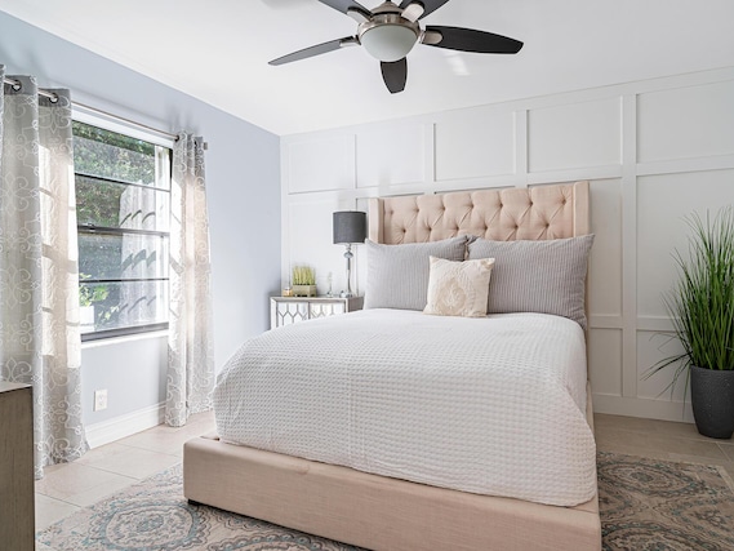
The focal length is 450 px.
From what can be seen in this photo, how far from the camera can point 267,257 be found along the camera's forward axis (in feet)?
14.3

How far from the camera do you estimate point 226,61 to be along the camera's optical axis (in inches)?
117

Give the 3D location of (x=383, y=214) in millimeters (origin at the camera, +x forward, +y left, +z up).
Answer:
(3943, -148, 527)

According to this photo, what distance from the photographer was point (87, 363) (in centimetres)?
285

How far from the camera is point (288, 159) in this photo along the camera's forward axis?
4549 mm

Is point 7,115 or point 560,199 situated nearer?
point 7,115

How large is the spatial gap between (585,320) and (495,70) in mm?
1774

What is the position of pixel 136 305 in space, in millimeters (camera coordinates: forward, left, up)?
(3256, 1627, -209)

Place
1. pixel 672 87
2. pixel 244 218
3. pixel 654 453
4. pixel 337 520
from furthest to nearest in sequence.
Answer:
pixel 244 218, pixel 672 87, pixel 654 453, pixel 337 520

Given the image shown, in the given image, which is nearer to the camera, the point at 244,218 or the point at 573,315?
the point at 573,315

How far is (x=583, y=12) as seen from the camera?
93.0 inches

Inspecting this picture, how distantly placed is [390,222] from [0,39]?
270 cm

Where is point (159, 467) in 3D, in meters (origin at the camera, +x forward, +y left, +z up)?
(2.52, 1.13, -1.05)

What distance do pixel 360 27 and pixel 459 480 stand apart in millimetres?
1905

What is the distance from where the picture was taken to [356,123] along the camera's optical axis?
4184mm

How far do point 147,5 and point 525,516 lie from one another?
284 cm

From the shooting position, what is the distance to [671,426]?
303 cm

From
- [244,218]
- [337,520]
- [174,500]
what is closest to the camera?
[337,520]

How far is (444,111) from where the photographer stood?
3831 mm

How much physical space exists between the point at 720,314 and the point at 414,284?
6.14 feet

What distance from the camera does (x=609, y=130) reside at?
10.8 feet

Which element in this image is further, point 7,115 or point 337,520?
point 7,115

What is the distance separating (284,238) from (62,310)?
2201 millimetres
